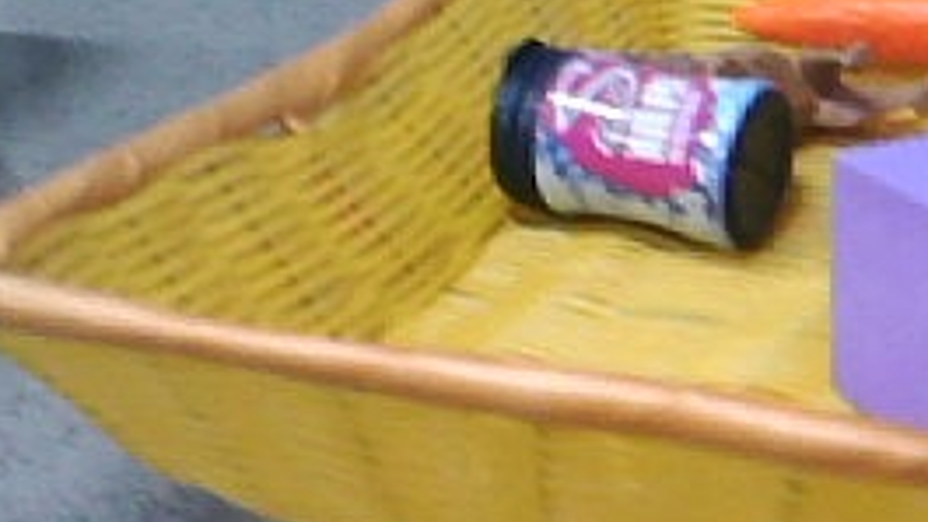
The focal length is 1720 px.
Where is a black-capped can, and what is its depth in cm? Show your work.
Location: (600, 131)
Endpoints: (495, 112), (790, 172)
Size in pixels = √((790 - 495)² + (172 - 112)²) = 301 px
Real size ≈ 8.6 cm
Depth = focal length · real size / size in pixels = 1720 · 8.6 / 301 = 49.1 cm
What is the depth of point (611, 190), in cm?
48.4
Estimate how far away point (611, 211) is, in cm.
49.5
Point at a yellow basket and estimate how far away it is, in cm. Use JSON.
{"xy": [288, 289], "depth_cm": 42.3}
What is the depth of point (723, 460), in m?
0.292
